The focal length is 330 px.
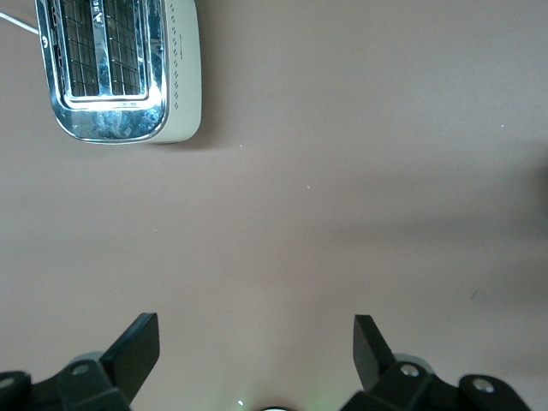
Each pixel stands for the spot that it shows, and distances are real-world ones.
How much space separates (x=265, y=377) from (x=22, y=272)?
519 millimetres

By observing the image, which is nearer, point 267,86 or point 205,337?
point 267,86

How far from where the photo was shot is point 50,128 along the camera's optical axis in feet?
1.935

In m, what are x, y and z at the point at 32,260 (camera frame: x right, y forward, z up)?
(-0.475, 0.638, -0.100)

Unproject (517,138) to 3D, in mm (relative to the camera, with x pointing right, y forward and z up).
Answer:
(408, 557, 120)

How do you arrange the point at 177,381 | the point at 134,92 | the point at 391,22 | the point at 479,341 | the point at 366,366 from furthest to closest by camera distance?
1. the point at 177,381
2. the point at 479,341
3. the point at 391,22
4. the point at 134,92
5. the point at 366,366

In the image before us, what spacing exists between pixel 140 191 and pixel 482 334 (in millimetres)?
694

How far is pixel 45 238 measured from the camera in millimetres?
628

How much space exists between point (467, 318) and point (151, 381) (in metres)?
0.634

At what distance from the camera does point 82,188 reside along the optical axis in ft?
1.993

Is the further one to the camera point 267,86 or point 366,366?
point 267,86

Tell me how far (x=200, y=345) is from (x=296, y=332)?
0.192 m

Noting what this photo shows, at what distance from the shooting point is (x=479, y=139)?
1.836 ft

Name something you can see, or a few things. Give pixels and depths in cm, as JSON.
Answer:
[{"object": "toaster", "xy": [121, 69], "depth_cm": 43.8}]

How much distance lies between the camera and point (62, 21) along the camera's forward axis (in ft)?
1.347

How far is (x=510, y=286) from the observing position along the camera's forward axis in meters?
0.605

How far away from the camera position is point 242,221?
0.604 metres

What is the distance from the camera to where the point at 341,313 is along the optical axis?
0.629 metres
